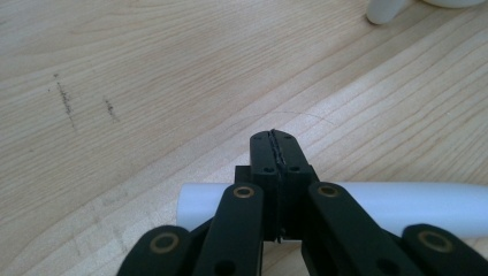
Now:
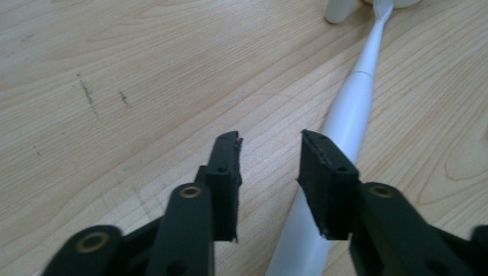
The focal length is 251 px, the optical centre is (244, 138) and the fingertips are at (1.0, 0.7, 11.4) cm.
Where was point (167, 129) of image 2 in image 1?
[162, 152]
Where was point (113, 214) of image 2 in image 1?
[86, 263]
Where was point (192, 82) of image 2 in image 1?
[197, 91]
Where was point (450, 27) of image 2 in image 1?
out of view
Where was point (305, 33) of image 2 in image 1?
[340, 35]
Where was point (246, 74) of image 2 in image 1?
[265, 84]
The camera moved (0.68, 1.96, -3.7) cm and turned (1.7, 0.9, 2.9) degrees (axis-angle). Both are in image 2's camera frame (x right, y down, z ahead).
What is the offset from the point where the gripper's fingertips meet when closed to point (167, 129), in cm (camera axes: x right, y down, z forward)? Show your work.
Match in image 1: (162, 152)
Lens distortion: small
Without the rotation = (162, 152) rotated by (-1.7, -0.9, -2.9) degrees = (158, 164)
Disparity in y = 164 - 129 = 35 px
Pixels from centre = 164 - 138 = 26 px
Depth = (focal length * move down - pixels from centre * move ahead) / disparity = (251 * 1.96 - 26 * (-3.7)) / 35 = (491.96 - (-96.2)) / 35 = 588.16 / 35 = 16.8 cm
Right of the camera = (x - centre x) * depth / focal length = (167 - 244) * 16.8 / 251 = -5.2 cm
Down from the camera = (y - centre y) * depth / focal length = (129 - 138) * 16.8 / 251 = -0.6 cm
From the fingertips = (right, down, depth) - fingertips = (-5.2, -0.6, 16.8) - (1.0, 0.7, 11.4) = (-6.2, -1.3, 5.4) cm
Would closing now pinch that exact spot? no
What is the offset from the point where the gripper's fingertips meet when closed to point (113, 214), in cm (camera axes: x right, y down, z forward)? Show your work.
Match in image 1: (86, 263)
Lens distortion: small
Without the rotation = (86, 263) rotated by (-1.7, -0.9, -2.9) degrees = (85, 282)
Disparity in y = 282 - 214 = 68 px
Pixels from centre = 282 - 138 = 144 px
Depth = (focal length * move down - pixels from centre * move ahead) / disparity = (251 * 1.96 - 144 * (-3.7)) / 68 = (491.96 - (-532.8)) / 68 = 1024.76 / 68 = 15.1 cm
Right of the camera = (x - centre x) * depth / focal length = (113 - 244) * 15.1 / 251 = -7.9 cm
Down from the camera = (y - centre y) * depth / focal length = (214 - 138) * 15.1 / 251 = 4.6 cm
From the fingertips = (right, down, depth) - fingertips = (-7.9, 4.6, 15.1) - (1.0, 0.7, 11.4) = (-8.9, 3.9, 3.7) cm
Would closing now pinch that exact spot? no
